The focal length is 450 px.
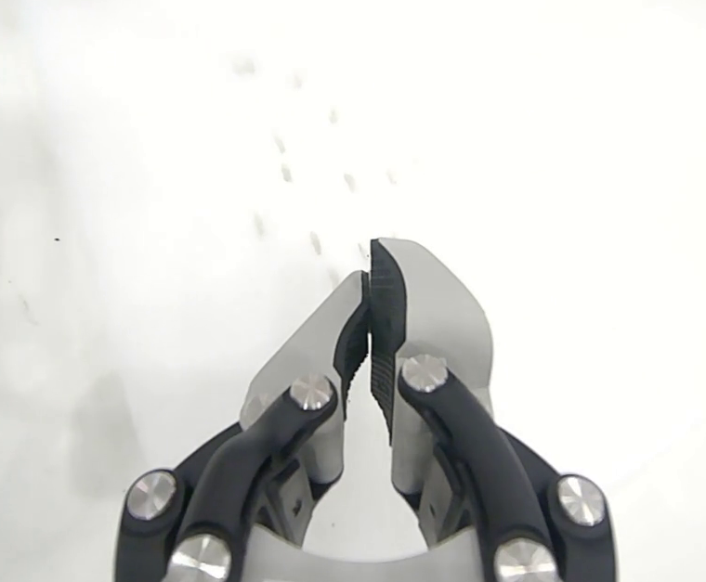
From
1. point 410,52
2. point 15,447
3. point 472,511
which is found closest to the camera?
point 472,511

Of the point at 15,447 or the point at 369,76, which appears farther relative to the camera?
the point at 369,76

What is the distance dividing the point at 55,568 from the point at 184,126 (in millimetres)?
165

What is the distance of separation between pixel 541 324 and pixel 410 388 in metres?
0.133

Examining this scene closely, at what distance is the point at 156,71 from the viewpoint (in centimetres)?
17.3

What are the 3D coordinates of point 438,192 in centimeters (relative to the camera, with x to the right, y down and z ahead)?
(3.9, -4.4, 19.0)

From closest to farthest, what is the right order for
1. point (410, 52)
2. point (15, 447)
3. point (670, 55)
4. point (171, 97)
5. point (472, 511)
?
1. point (472, 511)
2. point (15, 447)
3. point (171, 97)
4. point (410, 52)
5. point (670, 55)

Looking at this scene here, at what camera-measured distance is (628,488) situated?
19.0 cm

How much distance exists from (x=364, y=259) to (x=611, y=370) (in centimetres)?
12.1

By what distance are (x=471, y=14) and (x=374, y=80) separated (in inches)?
2.64

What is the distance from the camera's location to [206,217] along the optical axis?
0.555 ft

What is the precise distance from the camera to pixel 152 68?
0.567ft

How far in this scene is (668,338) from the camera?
0.205m

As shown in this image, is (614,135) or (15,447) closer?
(15,447)

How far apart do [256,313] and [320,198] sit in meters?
0.053

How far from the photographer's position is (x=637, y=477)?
19.2cm

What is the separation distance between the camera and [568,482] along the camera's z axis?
7.4cm

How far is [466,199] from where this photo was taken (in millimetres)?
193

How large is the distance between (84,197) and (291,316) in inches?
3.55

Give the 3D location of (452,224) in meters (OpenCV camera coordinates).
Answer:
(0.045, -0.030, 0.190)

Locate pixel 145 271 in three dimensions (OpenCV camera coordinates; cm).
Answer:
(-7.5, -0.8, 16.2)

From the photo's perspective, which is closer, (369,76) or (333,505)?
(333,505)

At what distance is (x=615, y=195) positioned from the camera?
21.0 centimetres
